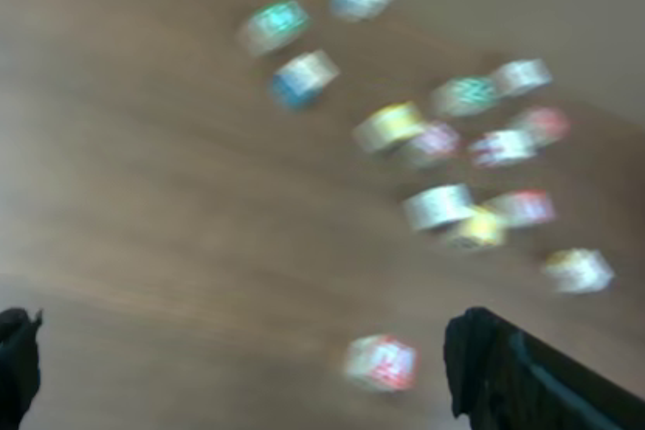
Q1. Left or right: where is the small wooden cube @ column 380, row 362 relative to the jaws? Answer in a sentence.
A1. That's right.

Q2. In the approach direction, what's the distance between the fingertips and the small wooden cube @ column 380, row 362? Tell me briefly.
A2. Roughly 208 millimeters ahead of the tips.

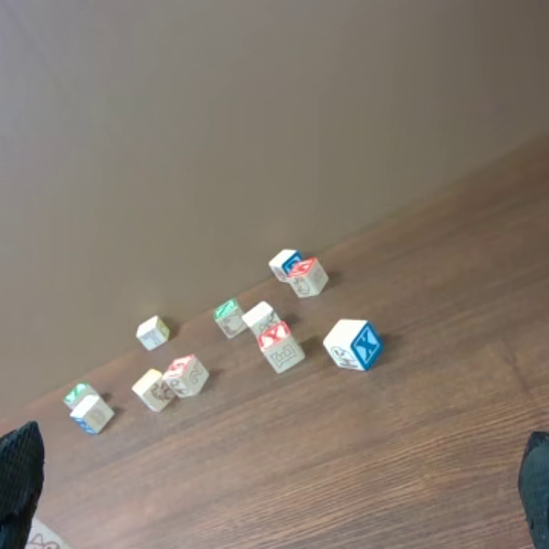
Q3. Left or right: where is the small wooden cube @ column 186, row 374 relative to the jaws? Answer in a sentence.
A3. That's left.

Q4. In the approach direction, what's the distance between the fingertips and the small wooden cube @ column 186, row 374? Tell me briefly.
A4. Roughly 354 millimeters ahead of the tips.

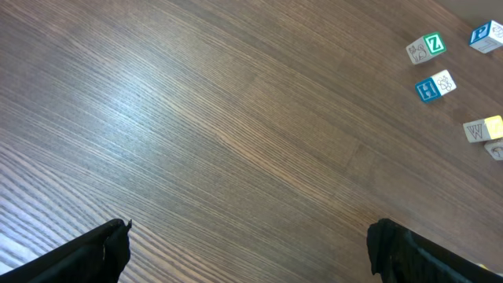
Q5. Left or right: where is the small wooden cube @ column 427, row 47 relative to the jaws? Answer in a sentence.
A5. That's right.

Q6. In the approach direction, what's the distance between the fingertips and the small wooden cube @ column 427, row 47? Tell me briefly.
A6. Roughly 307 millimeters ahead of the tips.

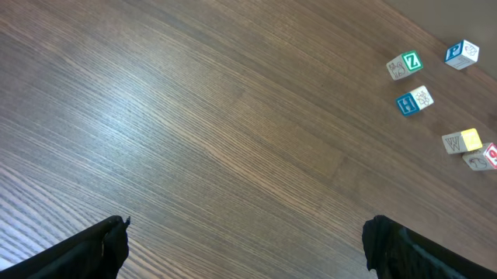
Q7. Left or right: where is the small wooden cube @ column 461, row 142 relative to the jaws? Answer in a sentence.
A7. That's right.

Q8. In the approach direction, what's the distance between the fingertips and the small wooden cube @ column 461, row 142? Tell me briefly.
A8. Roughly 258 millimeters ahead of the tips.

